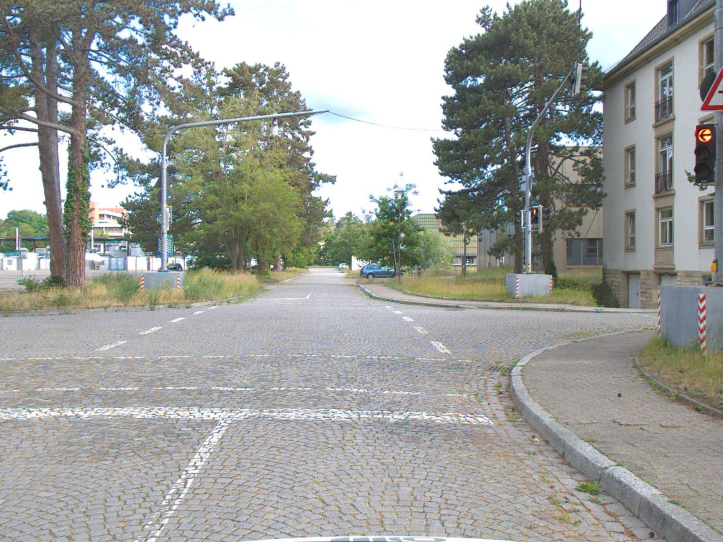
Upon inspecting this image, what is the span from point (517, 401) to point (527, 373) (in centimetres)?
148

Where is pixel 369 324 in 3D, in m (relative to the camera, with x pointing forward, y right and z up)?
(17.57, 0.19, -1.24)

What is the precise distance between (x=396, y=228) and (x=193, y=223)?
20.1 meters

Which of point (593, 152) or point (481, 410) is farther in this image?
point (593, 152)

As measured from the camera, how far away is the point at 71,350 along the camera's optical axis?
1289 centimetres

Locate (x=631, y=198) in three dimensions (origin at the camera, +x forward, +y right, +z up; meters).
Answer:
(41.32, 15.21, 3.90)

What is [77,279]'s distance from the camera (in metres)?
27.2

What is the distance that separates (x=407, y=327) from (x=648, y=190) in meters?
26.8

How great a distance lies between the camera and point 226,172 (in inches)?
2317

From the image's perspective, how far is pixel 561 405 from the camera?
307 inches

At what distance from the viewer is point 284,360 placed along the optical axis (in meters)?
11.4

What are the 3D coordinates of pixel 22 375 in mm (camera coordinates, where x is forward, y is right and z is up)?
(10284, -4808, -1406)

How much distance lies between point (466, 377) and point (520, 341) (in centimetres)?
478

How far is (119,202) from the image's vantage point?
6207 cm

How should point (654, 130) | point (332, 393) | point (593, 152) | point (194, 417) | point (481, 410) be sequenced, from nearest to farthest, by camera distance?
point (194, 417) → point (481, 410) → point (332, 393) → point (654, 130) → point (593, 152)

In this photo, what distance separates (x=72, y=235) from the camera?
2711 centimetres

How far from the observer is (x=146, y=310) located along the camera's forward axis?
24.1 meters

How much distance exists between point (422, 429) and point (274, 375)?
3.32 m

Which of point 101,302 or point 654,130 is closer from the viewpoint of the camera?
point 101,302

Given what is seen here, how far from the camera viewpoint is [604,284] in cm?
4482

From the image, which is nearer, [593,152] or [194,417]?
[194,417]

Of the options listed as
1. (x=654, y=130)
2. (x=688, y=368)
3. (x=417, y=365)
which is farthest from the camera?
(x=654, y=130)

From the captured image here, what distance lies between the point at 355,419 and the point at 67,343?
879 cm
